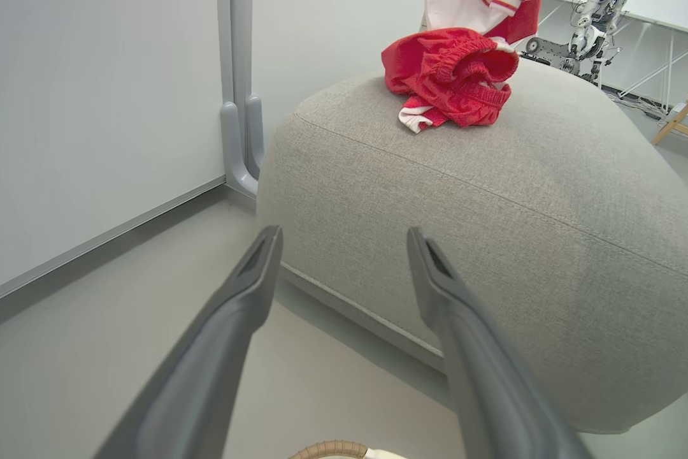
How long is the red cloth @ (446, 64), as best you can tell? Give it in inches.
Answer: 6.1 in
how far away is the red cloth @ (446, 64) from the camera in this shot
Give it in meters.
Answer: 0.315 m
